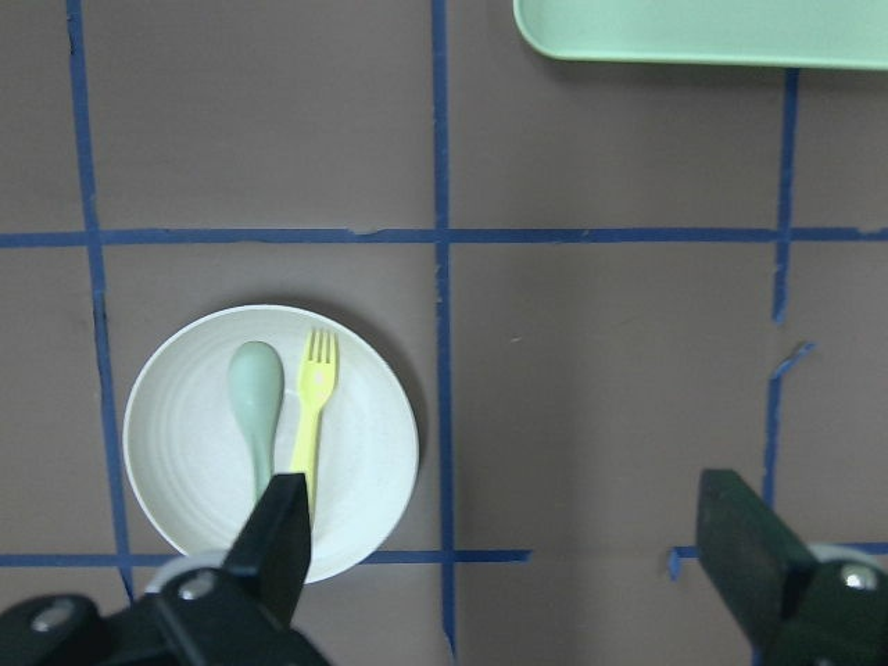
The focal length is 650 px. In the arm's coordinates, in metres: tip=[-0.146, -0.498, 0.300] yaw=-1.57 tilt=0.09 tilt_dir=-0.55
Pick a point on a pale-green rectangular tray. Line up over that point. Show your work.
Pale-green rectangular tray: at (781, 33)
Where the gripper would land: (462, 330)
Gap right in the picture ≈ 0.218 m
Gap up in the picture ≈ 0.196 m
Picture right, in the arm's axes = (cos(yaw), sin(yaw)) = (cos(-1.57), sin(-1.57)) = (0.001, -1.000)
Picture up, in the arm's axes = (-sin(yaw), cos(yaw)) = (1.000, 0.001)
Move = gap right × picture right + gap up × picture up = 0.218 × (0.001, -1.000) + 0.196 × (1.000, 0.001) = (0.196, -0.218) m
Target = tip + move = (-0.146, -0.498) + (0.196, -0.218) = (0.050, -0.716) m
Distance to move = √(0.196² + (-0.218)²) = 0.293 m
Lined up already (within 0.02 m)? 0.293 ≥ 0.02, so no
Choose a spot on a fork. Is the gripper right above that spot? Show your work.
Fork: at (319, 366)
Where the gripper would land: (462, 330)
Gap right in the picture ≈ -0.099 m
Gap up in the picture ≈ -0.022 m
Picture right, in the arm's axes = (cos(yaw), sin(yaw)) = (cos(-1.57), sin(-1.57)) = (0.001, -1.000)
Picture up, in the arm's axes = (-sin(yaw), cos(yaw)) = (1.000, 0.001)
Move = gap right × picture right + gap up × picture up = -0.099 × (0.001, -1.000) + (-0.022) × (1.000, 0.001) = (-0.022, 0.099) m
Target = tip + move = (-0.146, -0.498) + (-0.022, 0.099) = (-0.168, -0.399) m
Distance to move = √((-0.022)² + 0.099²) = 0.101 m
Lined up (within 0.02 m)? 0.101 ≥ 0.02, so no
